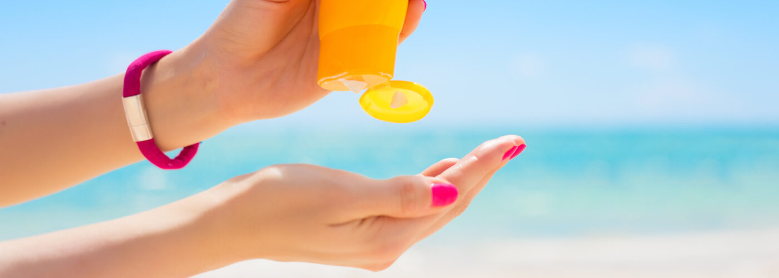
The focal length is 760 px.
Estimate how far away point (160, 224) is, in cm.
32.8
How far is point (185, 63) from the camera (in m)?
0.46
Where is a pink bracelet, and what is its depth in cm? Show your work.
Position in the image: (142, 117)
Edge pixels: (131, 64), (165, 168)
Apparent size = √((165 - 131)² + (168 - 64)²) = 109 px
Actual size ≈ 6.4 cm
Depth = focal length × actual size / apparent size = 760 × 6.4 / 109 = 44.6 cm
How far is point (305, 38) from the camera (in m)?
0.47
